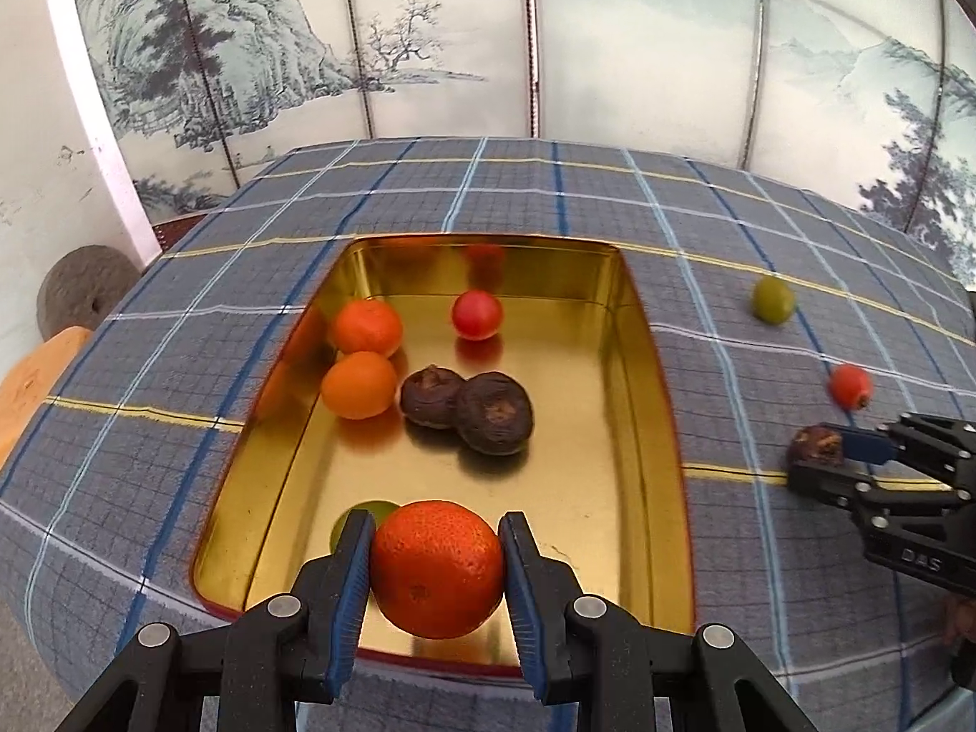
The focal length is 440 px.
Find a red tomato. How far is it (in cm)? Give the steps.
Location: (477, 312)
Edges: (451, 314), (502, 314)
Span in pixels = 502 - 451 = 51 px
Actual span ≈ 3.0 cm
Depth = focal length * actual span / span in pixels = 440 * 3.0 / 51 = 25.9 cm
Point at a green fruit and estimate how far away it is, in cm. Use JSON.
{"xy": [772, 303], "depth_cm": 24.5}
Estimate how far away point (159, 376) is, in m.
0.285
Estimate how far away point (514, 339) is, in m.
0.268
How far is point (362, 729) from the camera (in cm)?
13.8
